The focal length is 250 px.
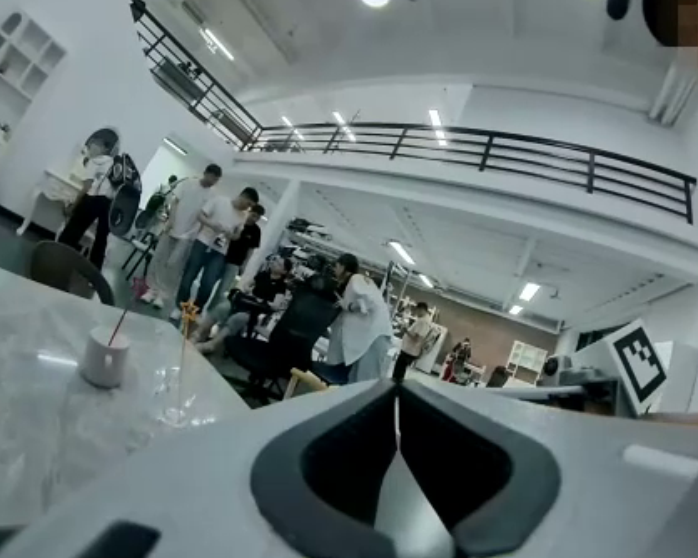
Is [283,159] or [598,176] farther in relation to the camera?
[283,159]

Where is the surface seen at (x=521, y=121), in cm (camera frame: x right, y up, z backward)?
(238.6, 224.1, -262.1)

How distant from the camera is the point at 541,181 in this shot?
2.28 metres

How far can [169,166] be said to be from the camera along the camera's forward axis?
188.47 inches

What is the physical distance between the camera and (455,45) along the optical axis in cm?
319.5

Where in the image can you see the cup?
[106, 361]

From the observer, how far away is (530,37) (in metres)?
2.42

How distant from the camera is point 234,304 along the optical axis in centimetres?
248.8

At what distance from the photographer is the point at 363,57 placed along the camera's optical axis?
430.6 cm

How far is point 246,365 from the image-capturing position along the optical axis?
165.5 cm

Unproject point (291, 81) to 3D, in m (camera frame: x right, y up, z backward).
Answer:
(-1.723, 5.145, -5.564)

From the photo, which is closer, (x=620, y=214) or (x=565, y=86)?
(x=620, y=214)

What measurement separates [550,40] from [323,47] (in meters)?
5.06

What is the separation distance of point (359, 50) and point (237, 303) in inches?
226.09

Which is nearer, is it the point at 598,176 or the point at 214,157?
the point at 598,176

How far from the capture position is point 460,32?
3.14 m

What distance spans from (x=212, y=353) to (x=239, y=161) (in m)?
4.33

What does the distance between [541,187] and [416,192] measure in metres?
1.43
